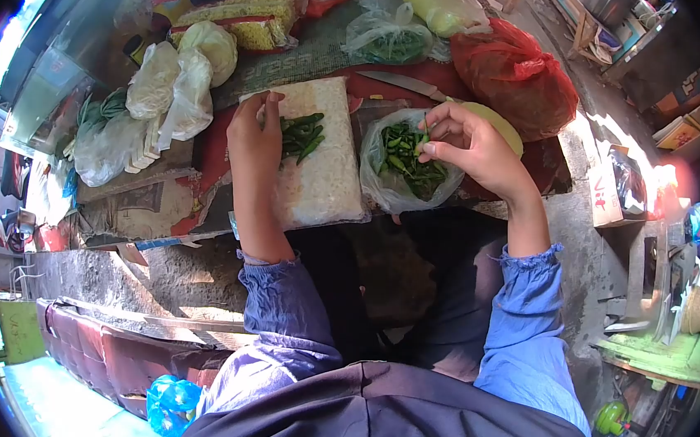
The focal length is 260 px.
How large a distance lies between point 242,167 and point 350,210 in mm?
147

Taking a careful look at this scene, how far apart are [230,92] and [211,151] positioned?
116 mm

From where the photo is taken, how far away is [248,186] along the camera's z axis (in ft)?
0.888

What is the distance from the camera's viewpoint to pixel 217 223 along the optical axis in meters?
0.359

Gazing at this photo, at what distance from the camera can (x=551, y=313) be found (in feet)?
0.763

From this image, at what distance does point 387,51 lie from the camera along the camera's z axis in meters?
0.354

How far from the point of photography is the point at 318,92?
0.352m

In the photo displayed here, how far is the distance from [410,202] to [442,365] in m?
0.271

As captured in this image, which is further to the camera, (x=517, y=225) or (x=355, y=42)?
(x=355, y=42)

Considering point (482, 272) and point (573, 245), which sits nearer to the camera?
point (482, 272)

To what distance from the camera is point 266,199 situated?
0.921 feet

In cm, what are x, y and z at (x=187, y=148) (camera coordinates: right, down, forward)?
(-26.5, -11.4, 34.1)

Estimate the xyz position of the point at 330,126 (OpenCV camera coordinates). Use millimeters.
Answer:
(-28, -130, 343)

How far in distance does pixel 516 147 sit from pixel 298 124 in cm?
33.2

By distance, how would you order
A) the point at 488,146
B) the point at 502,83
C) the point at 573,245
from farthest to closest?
the point at 573,245
the point at 502,83
the point at 488,146

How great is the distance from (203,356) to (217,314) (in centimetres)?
46.2

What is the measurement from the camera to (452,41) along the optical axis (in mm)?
368

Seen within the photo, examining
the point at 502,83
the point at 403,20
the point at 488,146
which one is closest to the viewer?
the point at 488,146

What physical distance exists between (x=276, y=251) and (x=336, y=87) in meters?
0.256

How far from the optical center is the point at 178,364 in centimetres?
53.1

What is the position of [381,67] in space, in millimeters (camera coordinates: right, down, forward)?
(54, -263, 386)

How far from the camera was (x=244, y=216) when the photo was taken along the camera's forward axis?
10.97 inches
